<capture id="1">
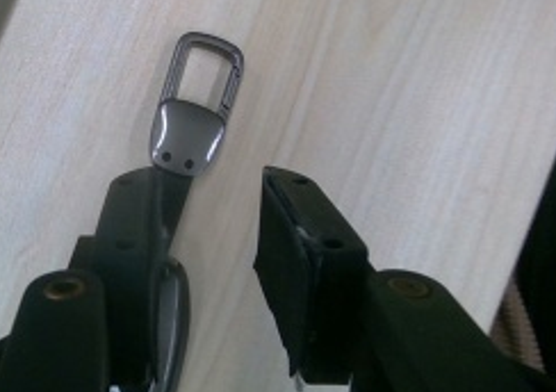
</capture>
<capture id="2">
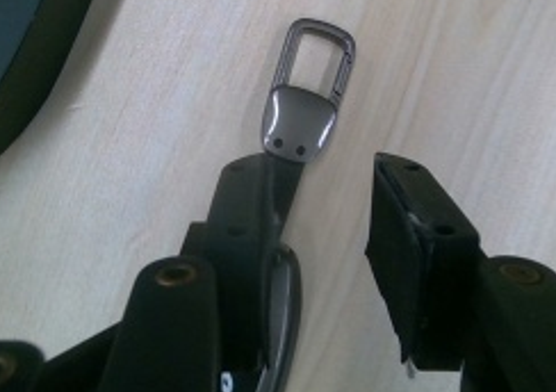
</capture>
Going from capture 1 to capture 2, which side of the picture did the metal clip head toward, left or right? Right
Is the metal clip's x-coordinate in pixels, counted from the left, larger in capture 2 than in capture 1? Yes
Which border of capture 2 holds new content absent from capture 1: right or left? Left
